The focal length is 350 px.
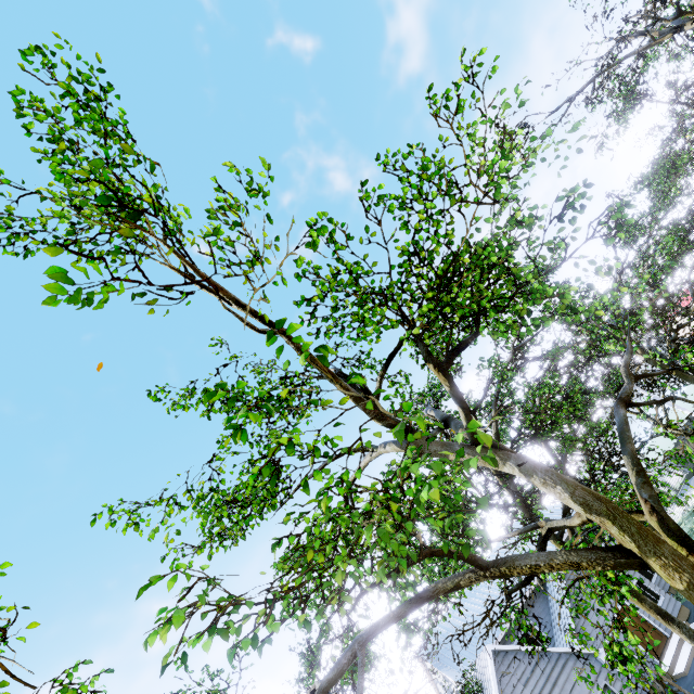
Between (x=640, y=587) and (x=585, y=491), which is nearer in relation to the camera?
(x=585, y=491)

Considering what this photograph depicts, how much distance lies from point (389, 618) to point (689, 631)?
42.5ft

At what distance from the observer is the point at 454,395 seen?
20.5 feet

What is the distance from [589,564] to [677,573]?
920 mm

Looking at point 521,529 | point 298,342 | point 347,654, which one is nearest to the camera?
point 298,342

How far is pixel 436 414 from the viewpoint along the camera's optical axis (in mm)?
8297

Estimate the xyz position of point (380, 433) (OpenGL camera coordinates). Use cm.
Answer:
(32, -82, -332)

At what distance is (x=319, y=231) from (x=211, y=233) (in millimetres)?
1522

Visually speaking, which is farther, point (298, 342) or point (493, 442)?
point (493, 442)

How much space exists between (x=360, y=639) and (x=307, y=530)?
3.49 metres

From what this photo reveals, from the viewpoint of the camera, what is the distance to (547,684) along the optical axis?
14.0 meters

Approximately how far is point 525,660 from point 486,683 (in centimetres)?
200

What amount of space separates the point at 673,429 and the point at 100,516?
3215 centimetres

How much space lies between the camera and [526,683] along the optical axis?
555 inches

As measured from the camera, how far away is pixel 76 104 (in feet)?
18.6

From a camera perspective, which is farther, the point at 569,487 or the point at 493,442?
the point at 493,442

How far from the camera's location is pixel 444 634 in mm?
24422

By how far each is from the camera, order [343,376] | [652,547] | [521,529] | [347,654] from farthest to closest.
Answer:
[343,376] → [521,529] → [347,654] → [652,547]

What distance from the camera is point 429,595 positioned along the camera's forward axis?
575cm

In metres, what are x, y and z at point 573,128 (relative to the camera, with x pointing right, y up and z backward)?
(3.50, 3.38, -5.37)

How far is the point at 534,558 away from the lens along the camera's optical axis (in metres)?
5.17

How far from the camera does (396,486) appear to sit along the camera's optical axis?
4.98 m

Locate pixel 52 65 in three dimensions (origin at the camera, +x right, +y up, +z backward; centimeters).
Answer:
(-506, 483, -596)
